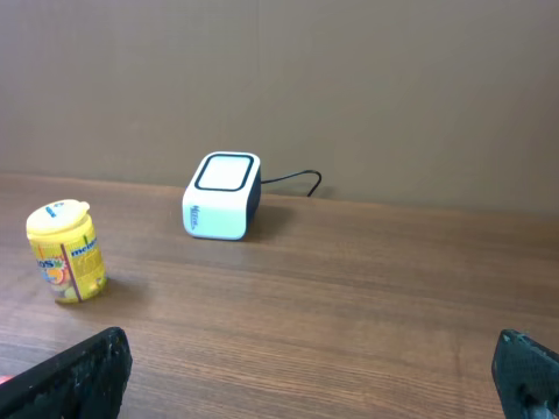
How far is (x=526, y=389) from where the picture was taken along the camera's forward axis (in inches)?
2.99

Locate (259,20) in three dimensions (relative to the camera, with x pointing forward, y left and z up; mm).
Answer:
(567, 29, 283)

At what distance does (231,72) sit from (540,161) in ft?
1.65

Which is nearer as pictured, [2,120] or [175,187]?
[175,187]

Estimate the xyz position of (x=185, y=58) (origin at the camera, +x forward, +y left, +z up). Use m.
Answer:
(0.623, 0.150, 0.244)

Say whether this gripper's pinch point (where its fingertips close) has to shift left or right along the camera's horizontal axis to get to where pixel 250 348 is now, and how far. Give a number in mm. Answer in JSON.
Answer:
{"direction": "left", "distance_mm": 33}

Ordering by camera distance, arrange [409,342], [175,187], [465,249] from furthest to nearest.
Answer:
[175,187] → [465,249] → [409,342]

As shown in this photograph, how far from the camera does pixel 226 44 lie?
596 millimetres

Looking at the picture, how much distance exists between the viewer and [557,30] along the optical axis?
18.29 inches

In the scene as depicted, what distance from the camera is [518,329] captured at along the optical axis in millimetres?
349

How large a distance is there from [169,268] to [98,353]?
40.0 centimetres

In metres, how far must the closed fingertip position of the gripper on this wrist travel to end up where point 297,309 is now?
0.31

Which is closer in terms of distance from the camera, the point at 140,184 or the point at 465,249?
the point at 465,249

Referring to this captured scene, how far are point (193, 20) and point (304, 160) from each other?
0.28m

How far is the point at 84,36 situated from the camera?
65.5 centimetres

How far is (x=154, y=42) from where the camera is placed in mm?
626

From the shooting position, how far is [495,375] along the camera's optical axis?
0.297 feet

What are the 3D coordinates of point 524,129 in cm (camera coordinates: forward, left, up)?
(52.6, -36.3, 11.8)

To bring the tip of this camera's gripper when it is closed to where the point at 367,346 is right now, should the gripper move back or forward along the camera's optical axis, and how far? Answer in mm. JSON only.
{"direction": "forward", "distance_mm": 247}

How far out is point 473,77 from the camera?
20.35 inches

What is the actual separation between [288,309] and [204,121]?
15.52 inches

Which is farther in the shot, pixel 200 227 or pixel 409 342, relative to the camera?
pixel 200 227

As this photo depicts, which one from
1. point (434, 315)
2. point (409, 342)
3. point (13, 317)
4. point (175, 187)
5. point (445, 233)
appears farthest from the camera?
point (175, 187)

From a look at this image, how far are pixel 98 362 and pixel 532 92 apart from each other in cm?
61.1

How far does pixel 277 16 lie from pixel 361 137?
8.69 inches

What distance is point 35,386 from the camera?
0.07m

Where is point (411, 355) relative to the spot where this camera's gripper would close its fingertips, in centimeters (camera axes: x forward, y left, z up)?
(23.4, -11.0, -9.6)
